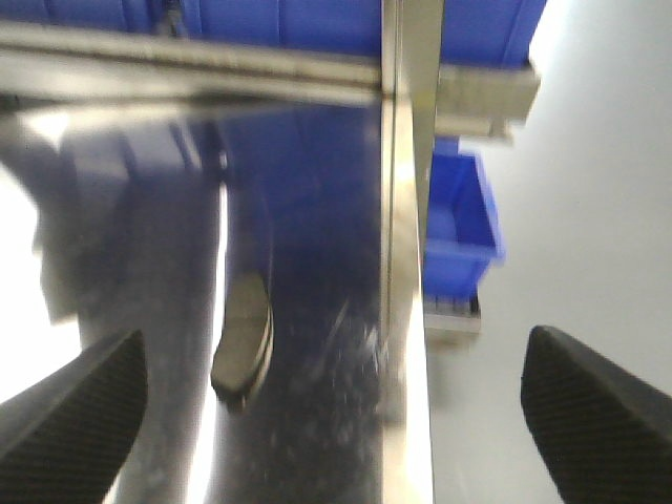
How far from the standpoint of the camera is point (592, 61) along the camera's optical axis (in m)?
2.358

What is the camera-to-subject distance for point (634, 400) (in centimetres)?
8.6

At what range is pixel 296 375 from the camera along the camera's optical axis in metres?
0.358

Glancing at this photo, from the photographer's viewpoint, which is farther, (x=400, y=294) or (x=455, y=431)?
(x=455, y=431)

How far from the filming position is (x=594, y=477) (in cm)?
9.3

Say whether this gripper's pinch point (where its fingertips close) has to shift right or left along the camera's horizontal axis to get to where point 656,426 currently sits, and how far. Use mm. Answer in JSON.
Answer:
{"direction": "right", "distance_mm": 47}

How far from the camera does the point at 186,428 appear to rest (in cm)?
33.4

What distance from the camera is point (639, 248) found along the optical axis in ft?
4.977

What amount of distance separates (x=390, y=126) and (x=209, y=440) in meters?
0.379

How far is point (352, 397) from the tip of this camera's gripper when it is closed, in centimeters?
23.5

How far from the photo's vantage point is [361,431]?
1.068 ft

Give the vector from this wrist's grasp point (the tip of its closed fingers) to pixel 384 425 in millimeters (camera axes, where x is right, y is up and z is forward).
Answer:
(31, -90, 207)

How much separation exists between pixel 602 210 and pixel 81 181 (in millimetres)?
1563

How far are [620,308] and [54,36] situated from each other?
1382 millimetres

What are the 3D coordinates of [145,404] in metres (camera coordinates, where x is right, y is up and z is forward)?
(-0.044, -0.039, 0.120)

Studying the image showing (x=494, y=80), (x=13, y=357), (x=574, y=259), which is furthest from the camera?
(x=574, y=259)

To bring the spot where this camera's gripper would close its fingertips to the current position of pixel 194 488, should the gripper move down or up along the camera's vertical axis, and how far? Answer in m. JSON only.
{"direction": "down", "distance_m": 0.119}

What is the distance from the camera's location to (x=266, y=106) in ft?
2.044

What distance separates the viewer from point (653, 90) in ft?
7.050

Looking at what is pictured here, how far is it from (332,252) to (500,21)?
0.400 m

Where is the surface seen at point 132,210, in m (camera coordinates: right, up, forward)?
(-0.193, 0.024, 0.497)

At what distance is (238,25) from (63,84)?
0.229 metres

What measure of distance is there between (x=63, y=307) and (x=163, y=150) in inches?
8.45

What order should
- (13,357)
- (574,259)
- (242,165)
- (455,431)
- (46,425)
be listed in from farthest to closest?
(574,259), (455,431), (242,165), (13,357), (46,425)

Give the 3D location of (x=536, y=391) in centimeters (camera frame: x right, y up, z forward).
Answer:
(4.4, -3.4, 11.5)

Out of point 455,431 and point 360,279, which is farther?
point 455,431
